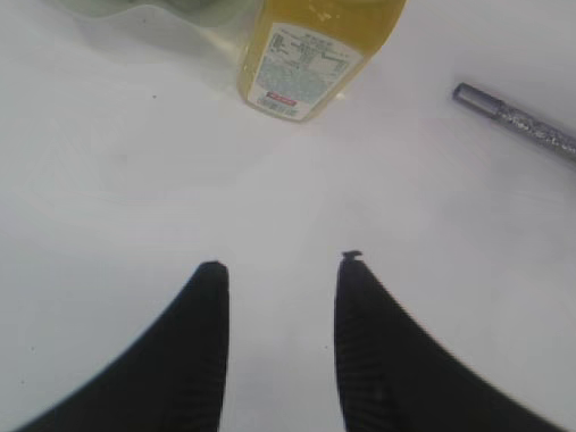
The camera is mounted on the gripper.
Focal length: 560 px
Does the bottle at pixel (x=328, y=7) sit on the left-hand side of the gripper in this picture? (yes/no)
no
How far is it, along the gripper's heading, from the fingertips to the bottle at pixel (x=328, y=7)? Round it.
Approximately 13 cm.
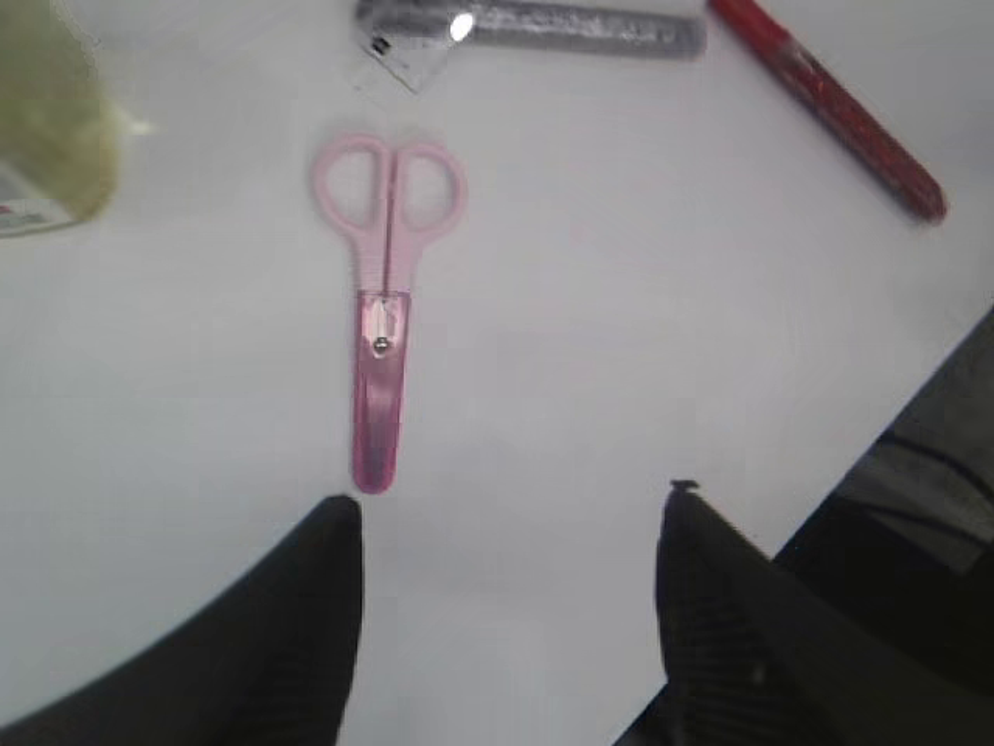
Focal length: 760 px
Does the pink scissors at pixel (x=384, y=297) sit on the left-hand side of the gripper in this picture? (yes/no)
yes
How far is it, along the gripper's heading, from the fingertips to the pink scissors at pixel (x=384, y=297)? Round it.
Approximately 15 cm.
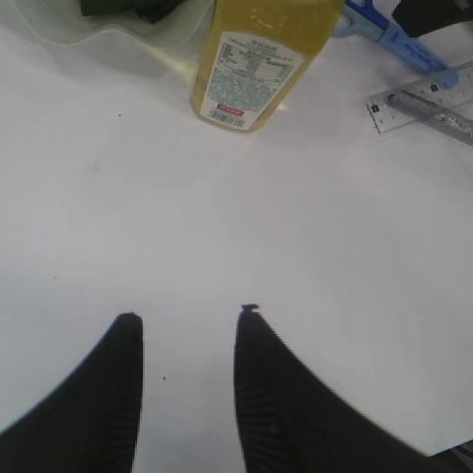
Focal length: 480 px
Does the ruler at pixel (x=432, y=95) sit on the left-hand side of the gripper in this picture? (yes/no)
no
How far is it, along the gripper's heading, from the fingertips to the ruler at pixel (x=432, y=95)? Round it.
Approximately 28 cm.
